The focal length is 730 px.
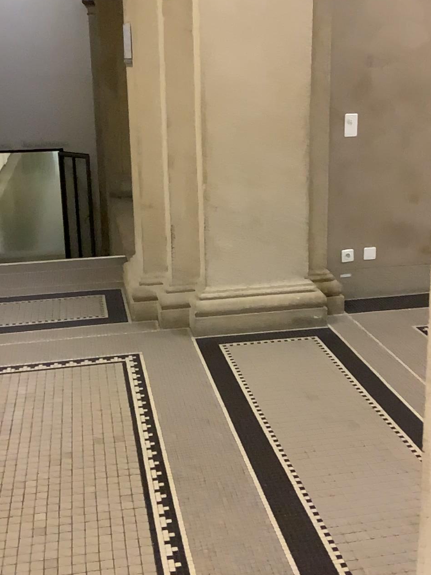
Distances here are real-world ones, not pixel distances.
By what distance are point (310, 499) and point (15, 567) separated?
104cm

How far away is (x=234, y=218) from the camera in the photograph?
425 centimetres

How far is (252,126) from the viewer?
4.10m

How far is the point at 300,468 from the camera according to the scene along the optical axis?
294 centimetres

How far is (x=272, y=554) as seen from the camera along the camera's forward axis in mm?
2436

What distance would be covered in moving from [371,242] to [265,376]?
151 cm

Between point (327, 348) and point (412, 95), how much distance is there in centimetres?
180

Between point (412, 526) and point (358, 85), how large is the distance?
9.36 ft

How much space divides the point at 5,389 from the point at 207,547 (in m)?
1.60

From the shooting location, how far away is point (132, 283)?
482cm

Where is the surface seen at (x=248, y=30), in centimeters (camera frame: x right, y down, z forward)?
(18, -142, 394)

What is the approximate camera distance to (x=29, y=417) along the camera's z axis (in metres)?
3.38

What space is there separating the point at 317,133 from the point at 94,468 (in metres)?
2.45

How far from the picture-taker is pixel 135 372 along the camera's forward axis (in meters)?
3.86

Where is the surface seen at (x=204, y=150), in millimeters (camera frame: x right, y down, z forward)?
(-64, -783, 4117)

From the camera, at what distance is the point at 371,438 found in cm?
318

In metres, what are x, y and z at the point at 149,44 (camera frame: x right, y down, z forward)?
(-0.39, -1.44, 4.23)

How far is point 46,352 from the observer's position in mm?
4129
